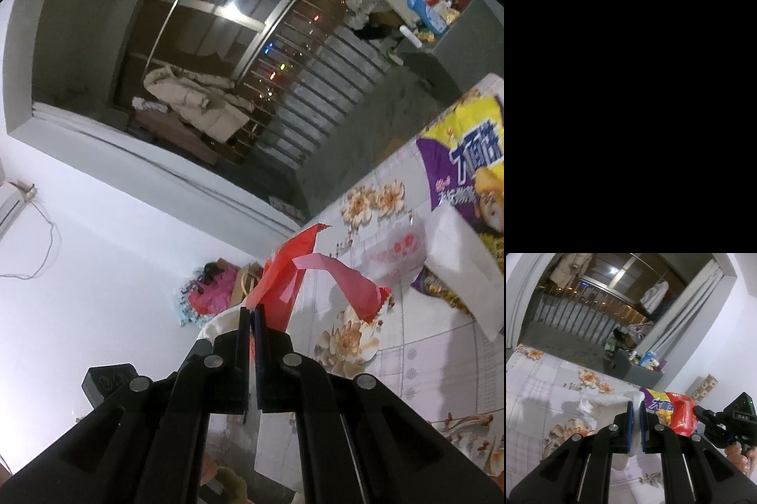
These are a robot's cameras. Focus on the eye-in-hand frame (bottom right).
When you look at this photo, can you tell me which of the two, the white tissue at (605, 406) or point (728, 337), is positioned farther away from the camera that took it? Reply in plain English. Seen from the camera, of the white tissue at (605, 406) and point (728, 337) the further one is point (728, 337).
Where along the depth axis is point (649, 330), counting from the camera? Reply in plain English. Looking through the camera, point (649, 330) is about 160.5 cm away.
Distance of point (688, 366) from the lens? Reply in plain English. The camera sees point (688, 366) at a depth of 142.9 cm.
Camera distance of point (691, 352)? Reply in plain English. Looking through the camera, point (691, 352) is about 133.4 cm away.
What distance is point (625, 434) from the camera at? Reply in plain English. In camera coordinates, point (625, 434) has a depth of 7.7 cm.
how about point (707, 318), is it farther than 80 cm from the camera yes
